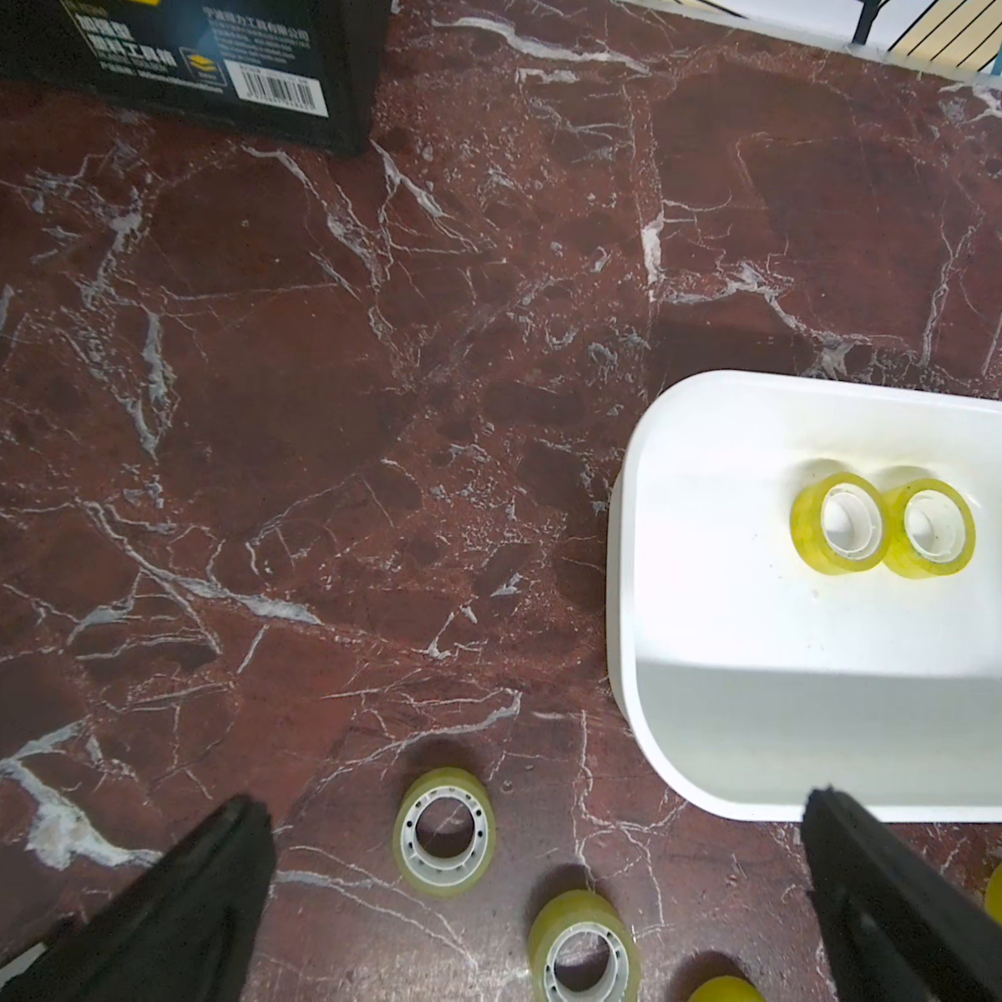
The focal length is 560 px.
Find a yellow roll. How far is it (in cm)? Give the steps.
Position in the image: (929, 513)
Edge pixels: (929, 478), (931, 576)
Apparent size = √((931 − 929)² + (576 − 478)²) = 98 px
Physical size ≈ 4.8 cm
Distance from the camera = focal length × physical size / apparent size = 560 × 4.8 / 98 = 27.4 cm
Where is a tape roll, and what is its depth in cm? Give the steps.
Position in the image: (439, 878)
Edge pixels: (394, 832), (495, 832)
Apparent size = 495 − 394 = 101 px
Physical size ≈ 4.2 cm
Distance from the camera = focal length × physical size / apparent size = 560 × 4.2 / 101 = 23.3 cm
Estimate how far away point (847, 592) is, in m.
0.295
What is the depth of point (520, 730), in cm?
26.1
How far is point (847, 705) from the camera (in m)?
0.282
